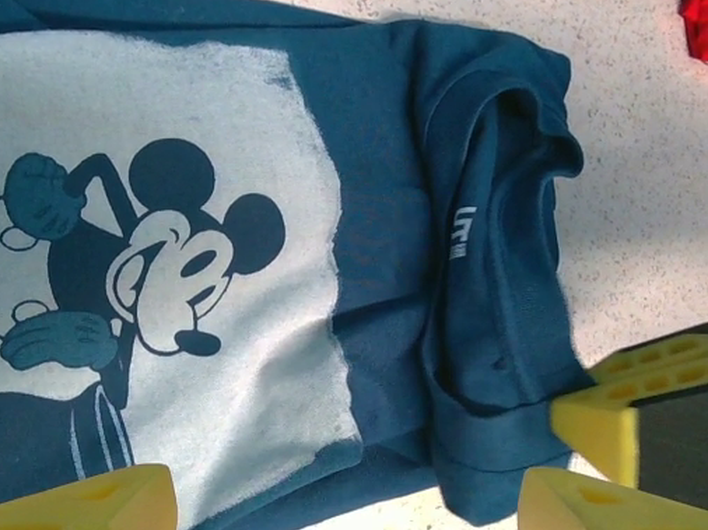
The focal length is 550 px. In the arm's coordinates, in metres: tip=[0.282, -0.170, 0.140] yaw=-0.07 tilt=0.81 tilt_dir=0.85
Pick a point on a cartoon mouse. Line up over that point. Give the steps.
Cartoon mouse: at (122, 253)
Where the gripper would land: (176, 433)
Error right in the image ≈ -0.024 m
Error up in the image ≈ 0.056 m
Image right, in the arm's axes = (cos(yaw), sin(yaw)) = (cos(-0.07), sin(-0.07)) = (0.998, -0.070)
Image up, in the arm's axes = (-sin(yaw), cos(yaw)) = (0.070, 0.998)
Move = error right · image right + error up · image up = -0.024 · (0.998, -0.070) + 0.056 · (0.070, 0.998) = (-0.020, 0.058) m
New position = tip + move = (0.282, -0.170) + (-0.020, 0.058) = (0.262, -0.112) m
Distance to move = √((-0.020)² + 0.058²) = 0.061 m
Already lined up (within 0.02 m)? 0.061 ≥ 0.02, so no
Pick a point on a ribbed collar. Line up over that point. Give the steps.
Ribbed collar: at (500, 169)
Where the gripper would land: (176, 433)
Error right in the image ≈ 0.125 m
Error up in the image ≈ 0.108 m
Image right, in the arm's axes = (cos(yaw), sin(yaw)) = (cos(-0.07), sin(-0.07)) = (0.998, -0.070)
Image up, in the arm's axes = (-sin(yaw), cos(yaw)) = (0.070, 0.998)
Move = error right · image right + error up · image up = 0.125 · (0.998, -0.070) + 0.108 · (0.070, 0.998) = (0.132, 0.099) m
New position = tip + move = (0.282, -0.170) + (0.132, 0.099) = (0.414, -0.071) m
Distance to move = √(0.132² + 0.099²) = 0.165 m
Already lined up (within 0.02 m)? 0.165 ≥ 0.02, so no
